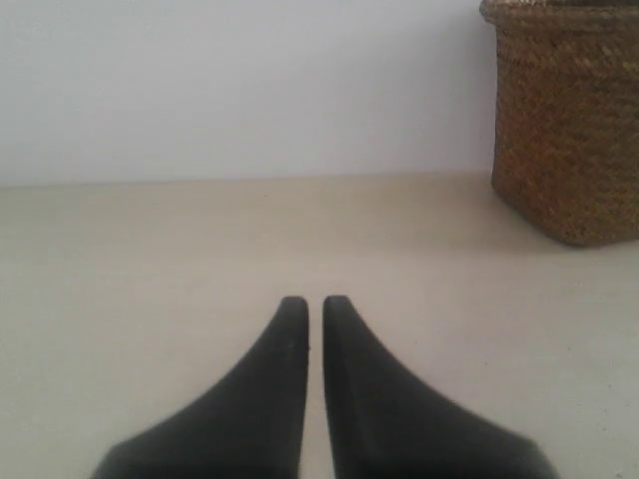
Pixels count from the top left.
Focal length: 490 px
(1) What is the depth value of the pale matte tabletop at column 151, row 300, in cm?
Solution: Looks like 46.0cm.
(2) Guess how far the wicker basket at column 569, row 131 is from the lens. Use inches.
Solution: About 17.7in.
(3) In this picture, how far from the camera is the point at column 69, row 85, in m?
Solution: I'd estimate 0.646m.
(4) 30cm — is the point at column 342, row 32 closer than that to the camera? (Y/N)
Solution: N.
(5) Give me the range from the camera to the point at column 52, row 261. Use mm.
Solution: Around 530mm.
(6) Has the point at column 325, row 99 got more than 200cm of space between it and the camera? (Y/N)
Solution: N.
